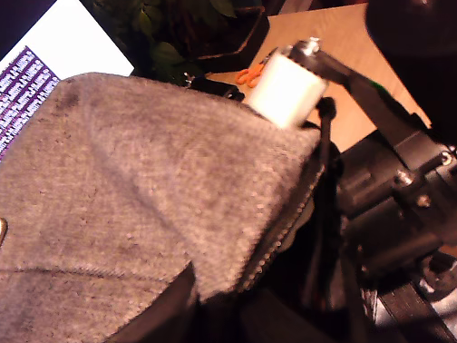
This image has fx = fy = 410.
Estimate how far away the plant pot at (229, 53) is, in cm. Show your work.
Actual size ≈ 13.7 cm
Opposite edges: (212, 72), (264, 11)
Apparent size = √((264 - 212)² + (72 - 11)²) = 80 px
Depth = focal length × actual size / apparent size = 410 × 13.7 / 80 = 70.2 cm
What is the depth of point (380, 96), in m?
0.17
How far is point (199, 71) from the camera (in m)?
0.73
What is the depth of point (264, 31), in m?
0.73
